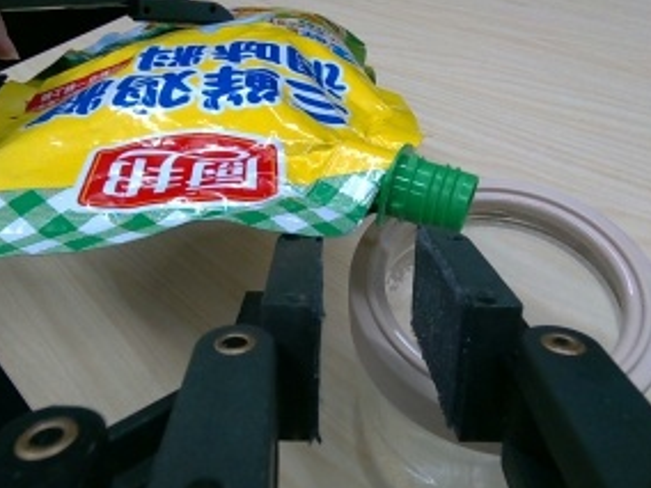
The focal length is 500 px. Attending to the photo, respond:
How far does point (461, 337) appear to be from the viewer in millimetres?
76

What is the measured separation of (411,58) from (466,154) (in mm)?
131

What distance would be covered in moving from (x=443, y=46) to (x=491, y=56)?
4.1cm

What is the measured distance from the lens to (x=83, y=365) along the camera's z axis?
233mm

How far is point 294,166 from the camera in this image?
0.118 metres

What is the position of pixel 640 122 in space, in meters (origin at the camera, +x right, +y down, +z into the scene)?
(0.205, -0.079, 0.320)

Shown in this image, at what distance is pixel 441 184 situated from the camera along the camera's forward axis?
4.12 inches

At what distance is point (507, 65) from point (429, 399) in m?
0.354

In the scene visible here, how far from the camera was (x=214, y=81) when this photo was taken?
0.136 m

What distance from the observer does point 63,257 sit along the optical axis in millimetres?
282

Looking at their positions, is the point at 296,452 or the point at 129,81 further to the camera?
the point at 296,452

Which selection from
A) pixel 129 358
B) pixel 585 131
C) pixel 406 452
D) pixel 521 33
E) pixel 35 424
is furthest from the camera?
pixel 521 33

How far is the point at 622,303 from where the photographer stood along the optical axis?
128 mm

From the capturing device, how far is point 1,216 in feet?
0.340

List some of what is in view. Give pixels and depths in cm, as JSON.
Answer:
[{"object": "beige container", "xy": [571, 244], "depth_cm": 14.4}]

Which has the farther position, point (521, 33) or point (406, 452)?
point (521, 33)

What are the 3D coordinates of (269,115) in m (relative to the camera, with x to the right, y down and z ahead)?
(-0.014, -0.033, 0.126)

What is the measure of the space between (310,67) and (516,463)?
128 millimetres
